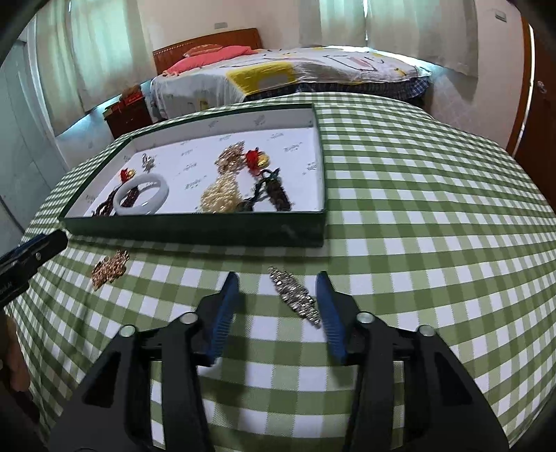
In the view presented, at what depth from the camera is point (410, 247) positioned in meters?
0.136

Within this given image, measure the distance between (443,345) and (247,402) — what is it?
0.097 m

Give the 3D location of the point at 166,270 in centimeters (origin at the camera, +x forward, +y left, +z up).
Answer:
(14.6, 8.5, -3.5)

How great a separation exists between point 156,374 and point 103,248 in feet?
0.494

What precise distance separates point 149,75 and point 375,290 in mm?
2592

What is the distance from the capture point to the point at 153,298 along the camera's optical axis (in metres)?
0.131

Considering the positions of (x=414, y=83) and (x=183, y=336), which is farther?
(x=414, y=83)

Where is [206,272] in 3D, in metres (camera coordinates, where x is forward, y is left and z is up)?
(0.143, 0.051, -0.034)

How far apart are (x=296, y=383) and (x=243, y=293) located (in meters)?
0.065

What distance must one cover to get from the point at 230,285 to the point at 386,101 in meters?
0.536

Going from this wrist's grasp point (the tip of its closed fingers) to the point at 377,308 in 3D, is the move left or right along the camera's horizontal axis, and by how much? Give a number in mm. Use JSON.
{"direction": "right", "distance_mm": 58}

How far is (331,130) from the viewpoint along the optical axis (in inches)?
10.59

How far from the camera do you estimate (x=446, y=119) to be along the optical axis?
3.433ft

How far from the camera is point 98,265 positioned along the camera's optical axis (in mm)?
151

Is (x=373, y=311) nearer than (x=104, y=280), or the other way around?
(x=373, y=311)

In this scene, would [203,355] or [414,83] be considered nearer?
[203,355]

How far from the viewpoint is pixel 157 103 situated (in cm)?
158.1

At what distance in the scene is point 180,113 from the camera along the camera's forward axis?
1.003 m

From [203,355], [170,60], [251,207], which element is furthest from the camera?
[170,60]

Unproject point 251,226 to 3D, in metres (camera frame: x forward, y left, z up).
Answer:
(0.134, 0.017, -0.001)

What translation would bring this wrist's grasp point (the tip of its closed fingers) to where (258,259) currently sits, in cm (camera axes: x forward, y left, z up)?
(1.7, 1.5, 1.2)

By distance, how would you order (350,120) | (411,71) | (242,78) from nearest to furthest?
(350,120), (242,78), (411,71)

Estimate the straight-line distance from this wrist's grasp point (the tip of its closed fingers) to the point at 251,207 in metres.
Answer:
0.065

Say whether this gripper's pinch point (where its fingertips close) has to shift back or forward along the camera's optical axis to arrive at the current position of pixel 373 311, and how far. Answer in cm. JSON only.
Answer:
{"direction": "back", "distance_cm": 1.8}

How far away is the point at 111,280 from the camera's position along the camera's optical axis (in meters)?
0.142

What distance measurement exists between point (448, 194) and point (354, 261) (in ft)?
0.453

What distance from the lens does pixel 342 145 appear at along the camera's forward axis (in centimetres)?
23.9
